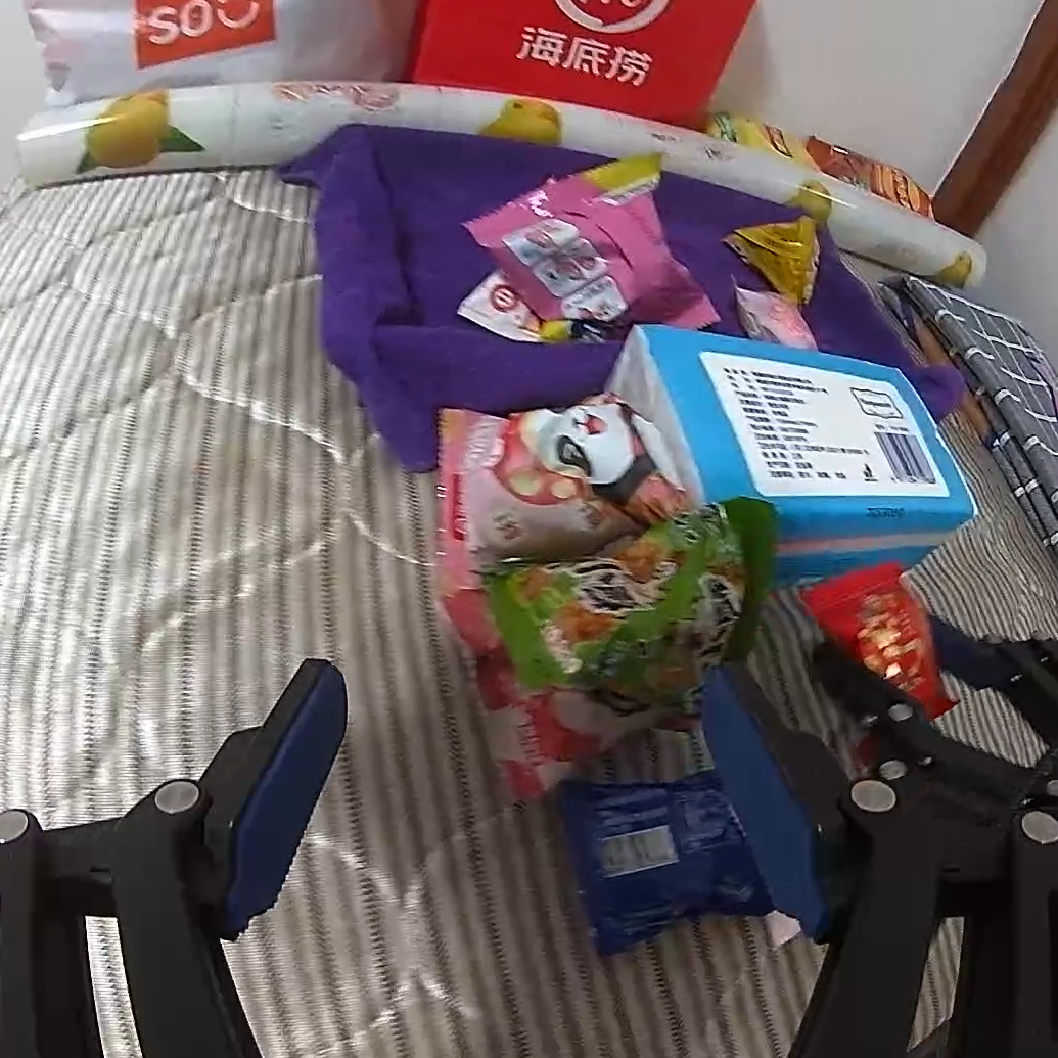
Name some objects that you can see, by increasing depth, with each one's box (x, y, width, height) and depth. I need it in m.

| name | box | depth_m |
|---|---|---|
| green snack bag | [484, 498, 291, 217] | 0.145 |
| blue snack packet | [559, 772, 214, 184] | 0.157 |
| pink panda snack bag | [441, 396, 250, 172] | 0.187 |
| blue cardboard box | [608, 326, 368, 257] | 0.211 |
| pink snack bag | [466, 156, 252, 172] | 0.253 |
| purple towel | [284, 126, 679, 345] | 0.269 |
| white patterned roll | [18, 82, 968, 205] | 0.293 |
| pink snack bag | [735, 286, 83, 64] | 0.320 |
| gold snack packet | [726, 215, 94, 92] | 0.353 |

